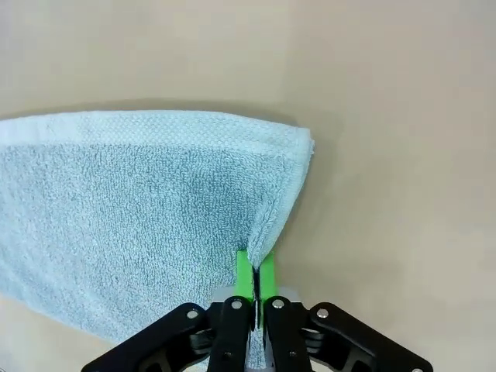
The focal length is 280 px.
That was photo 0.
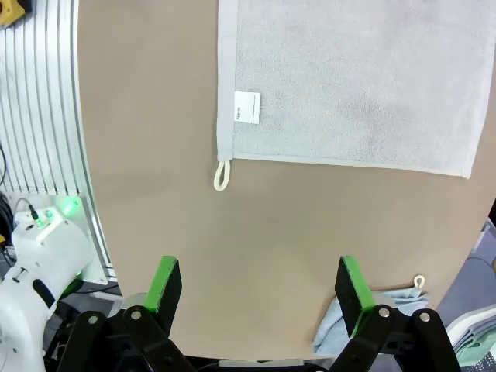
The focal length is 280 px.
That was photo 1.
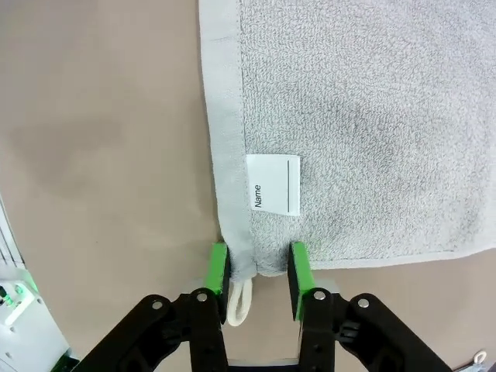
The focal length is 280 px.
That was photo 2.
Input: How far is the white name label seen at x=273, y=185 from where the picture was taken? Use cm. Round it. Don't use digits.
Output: fourteen centimetres
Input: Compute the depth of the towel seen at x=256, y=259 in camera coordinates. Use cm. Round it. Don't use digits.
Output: sixteen centimetres
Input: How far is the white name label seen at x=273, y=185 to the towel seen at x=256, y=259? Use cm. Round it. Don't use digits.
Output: five centimetres
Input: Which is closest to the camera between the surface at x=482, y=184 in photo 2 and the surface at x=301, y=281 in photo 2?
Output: the surface at x=301, y=281 in photo 2
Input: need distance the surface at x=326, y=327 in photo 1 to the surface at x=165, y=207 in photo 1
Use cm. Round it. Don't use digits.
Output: thirty-three centimetres
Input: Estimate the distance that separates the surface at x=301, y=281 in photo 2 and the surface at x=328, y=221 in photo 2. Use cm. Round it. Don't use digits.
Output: five centimetres
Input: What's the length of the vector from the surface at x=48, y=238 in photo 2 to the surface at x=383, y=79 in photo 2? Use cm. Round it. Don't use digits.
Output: twenty-three centimetres
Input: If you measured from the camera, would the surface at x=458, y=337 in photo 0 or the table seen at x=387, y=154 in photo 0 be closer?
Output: the table seen at x=387, y=154 in photo 0
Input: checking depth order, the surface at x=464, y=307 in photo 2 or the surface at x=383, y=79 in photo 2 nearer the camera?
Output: the surface at x=383, y=79 in photo 2
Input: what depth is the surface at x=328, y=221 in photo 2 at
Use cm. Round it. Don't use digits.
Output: fifteen centimetres
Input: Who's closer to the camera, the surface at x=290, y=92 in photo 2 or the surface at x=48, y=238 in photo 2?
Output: the surface at x=290, y=92 in photo 2
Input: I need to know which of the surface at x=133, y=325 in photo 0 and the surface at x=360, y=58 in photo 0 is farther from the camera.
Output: the surface at x=133, y=325 in photo 0
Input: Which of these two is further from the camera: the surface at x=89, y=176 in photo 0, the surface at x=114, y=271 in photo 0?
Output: the surface at x=114, y=271 in photo 0
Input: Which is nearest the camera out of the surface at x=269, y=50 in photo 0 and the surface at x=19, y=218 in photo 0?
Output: the surface at x=269, y=50 in photo 0
